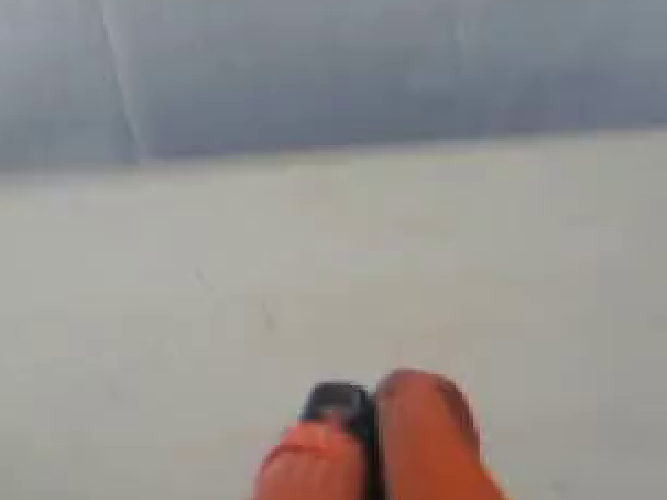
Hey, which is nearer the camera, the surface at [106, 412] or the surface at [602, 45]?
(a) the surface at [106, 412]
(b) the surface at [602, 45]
a
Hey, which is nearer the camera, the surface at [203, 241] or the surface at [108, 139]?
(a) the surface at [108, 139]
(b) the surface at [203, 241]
b
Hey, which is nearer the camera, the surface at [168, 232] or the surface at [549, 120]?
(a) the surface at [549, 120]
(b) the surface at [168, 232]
b
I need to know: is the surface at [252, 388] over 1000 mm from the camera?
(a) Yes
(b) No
b
